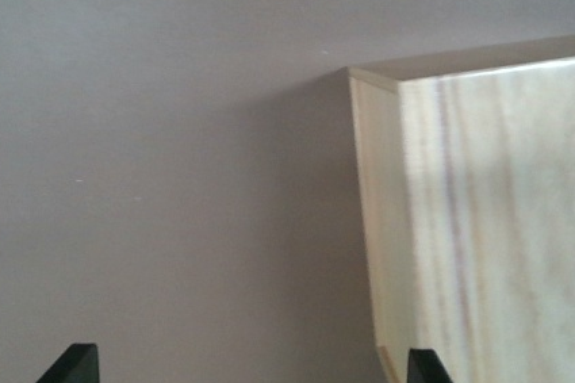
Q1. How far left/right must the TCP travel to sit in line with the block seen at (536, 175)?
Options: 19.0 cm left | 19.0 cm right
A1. 19.0 cm right

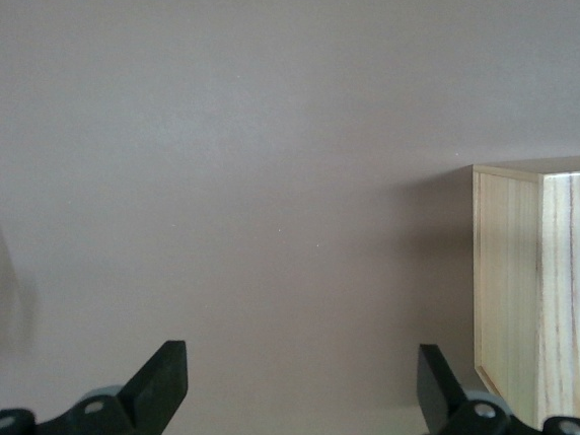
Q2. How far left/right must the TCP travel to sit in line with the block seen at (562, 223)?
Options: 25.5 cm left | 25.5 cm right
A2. 25.5 cm right

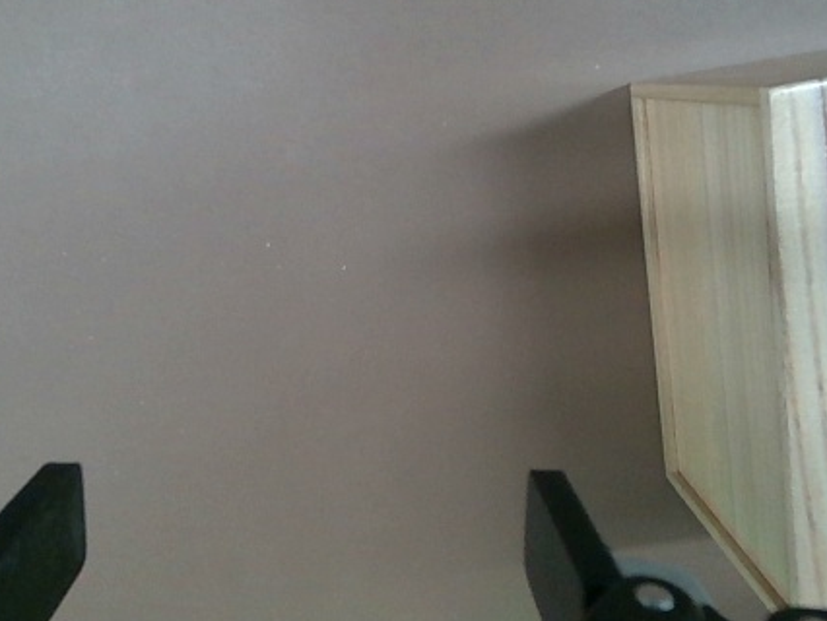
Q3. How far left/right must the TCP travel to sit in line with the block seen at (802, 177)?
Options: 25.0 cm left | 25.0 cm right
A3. 25.0 cm right

